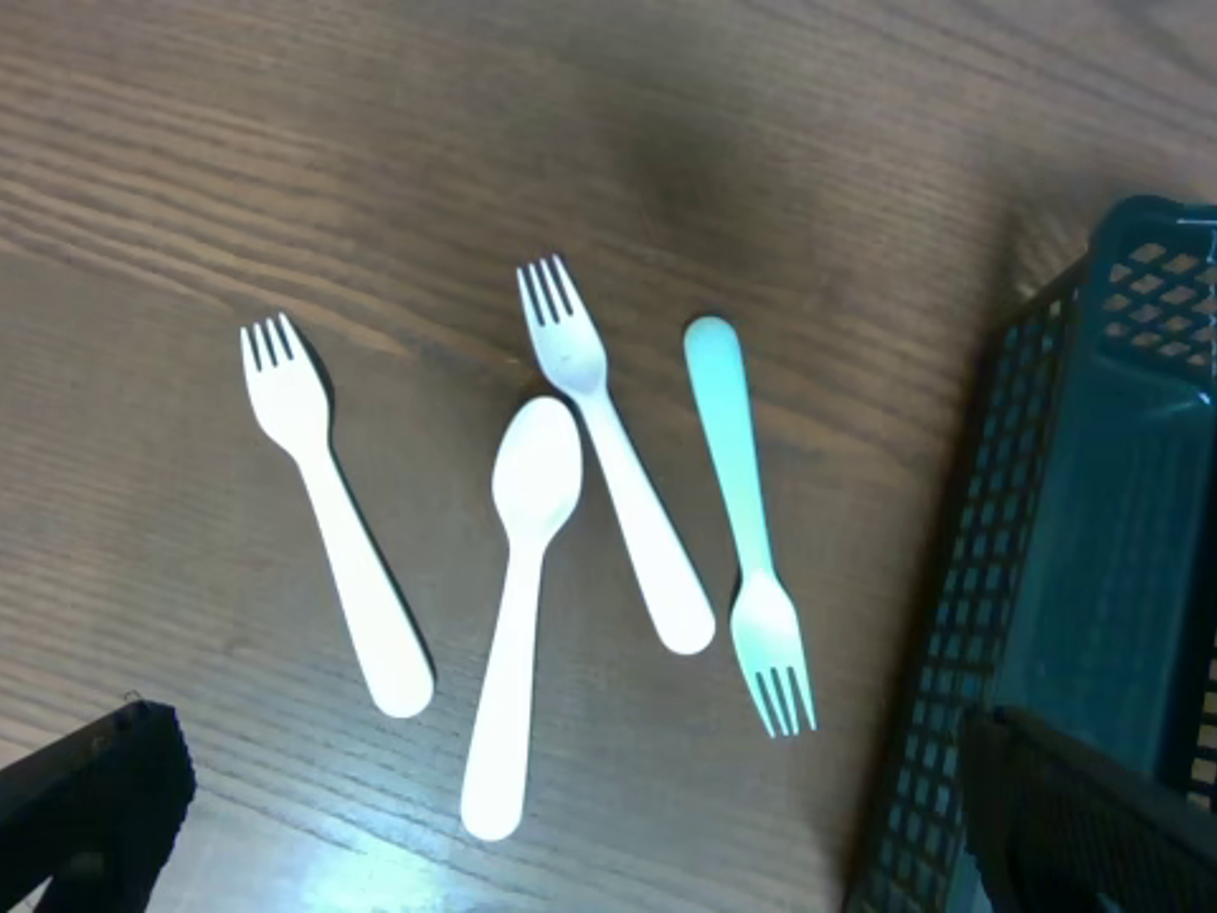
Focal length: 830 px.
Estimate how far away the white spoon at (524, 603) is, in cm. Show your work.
Real size ≈ 16.1 cm
Edge pixels: (502, 837), (544, 397)
Size in pixels = √((544 − 502)² + (837 − 397)²) = 442 px
Depth = focal length × real size / size in pixels = 830 × 16.1 / 442 = 30.2 cm
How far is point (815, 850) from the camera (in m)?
0.30
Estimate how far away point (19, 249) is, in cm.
31.7
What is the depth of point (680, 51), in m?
0.35
